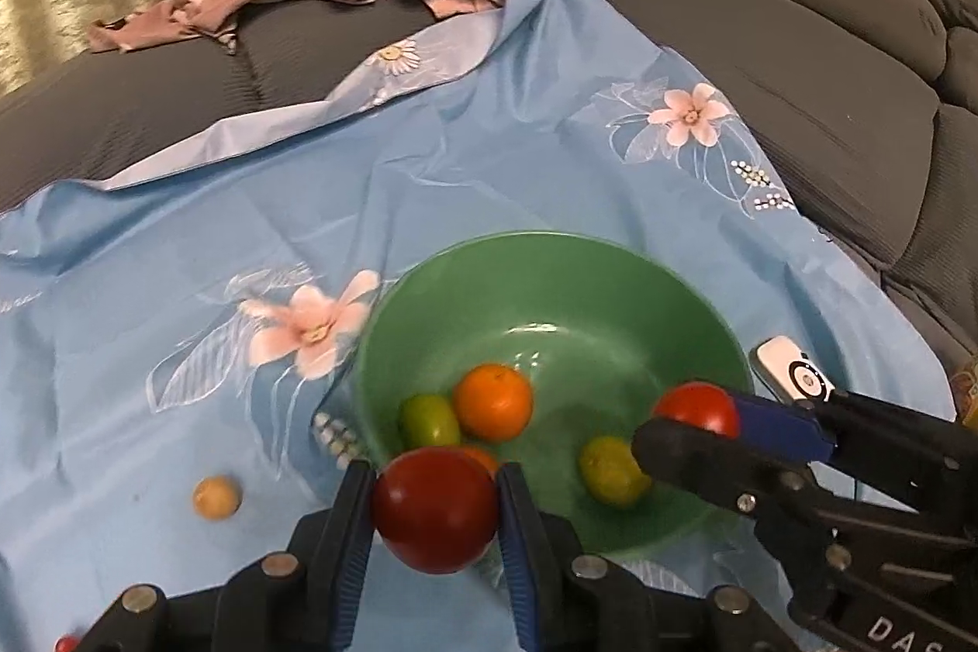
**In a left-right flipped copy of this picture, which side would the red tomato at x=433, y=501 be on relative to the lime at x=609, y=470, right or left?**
right

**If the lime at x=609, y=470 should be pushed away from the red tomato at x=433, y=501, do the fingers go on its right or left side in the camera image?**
left

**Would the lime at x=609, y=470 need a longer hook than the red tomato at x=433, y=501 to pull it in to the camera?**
yes

